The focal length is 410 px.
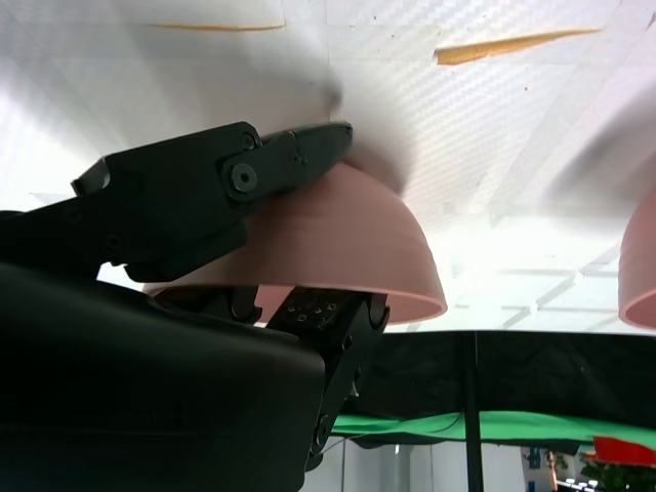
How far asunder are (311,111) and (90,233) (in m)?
0.100

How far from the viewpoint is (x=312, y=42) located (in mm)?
124

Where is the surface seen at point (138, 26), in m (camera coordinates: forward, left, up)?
(0.120, 0.057, 0.067)

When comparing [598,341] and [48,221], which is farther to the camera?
[598,341]

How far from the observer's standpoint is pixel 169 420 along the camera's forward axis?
0.061 m

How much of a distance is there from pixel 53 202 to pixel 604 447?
36.81 inches

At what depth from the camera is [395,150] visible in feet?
0.558

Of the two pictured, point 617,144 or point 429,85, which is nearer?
point 429,85

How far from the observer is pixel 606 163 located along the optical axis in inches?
6.95

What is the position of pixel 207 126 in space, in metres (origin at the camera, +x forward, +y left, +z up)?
(0.160, 0.049, 0.048)

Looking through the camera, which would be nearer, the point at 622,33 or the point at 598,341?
the point at 622,33

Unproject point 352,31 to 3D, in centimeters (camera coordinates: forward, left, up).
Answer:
(12.0, -0.6, 6.5)

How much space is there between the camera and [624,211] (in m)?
0.215

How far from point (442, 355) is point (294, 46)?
0.770 m

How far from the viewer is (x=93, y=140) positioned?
169 millimetres

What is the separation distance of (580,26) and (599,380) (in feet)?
2.593

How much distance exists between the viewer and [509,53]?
0.126 metres

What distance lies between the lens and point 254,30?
0.120 meters

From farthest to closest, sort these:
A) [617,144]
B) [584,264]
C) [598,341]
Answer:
[598,341]
[584,264]
[617,144]

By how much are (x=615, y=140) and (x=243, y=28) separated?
0.150 meters

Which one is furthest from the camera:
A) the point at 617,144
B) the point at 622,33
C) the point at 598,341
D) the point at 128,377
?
the point at 598,341

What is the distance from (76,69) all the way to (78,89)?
0.40 inches

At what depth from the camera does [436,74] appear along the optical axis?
0.133 meters
